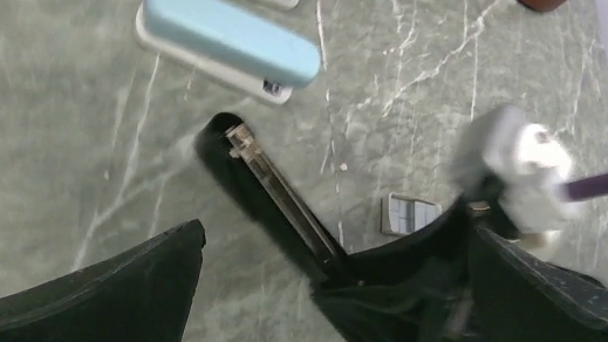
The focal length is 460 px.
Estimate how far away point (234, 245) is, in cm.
28.3
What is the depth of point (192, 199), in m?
0.272
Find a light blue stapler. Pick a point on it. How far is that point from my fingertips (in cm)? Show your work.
Where the fingertips would meet: at (333, 234), depth: about 14.9 cm
Light blue stapler: at (255, 56), depth: about 26.8 cm
Ahead = object depth - fingertip depth = 26.8 - 14.9 = 11.9 cm
Right of the fingertips: about -5.0 cm
Down from the fingertips: about -9.0 cm
Straight-line distance = sqrt(ahead^2 + right^2 + down^2) = sqrt(11.9^2 + (-5.0)^2 + (-9.0)^2) = 15.7 cm
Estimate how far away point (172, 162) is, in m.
0.268
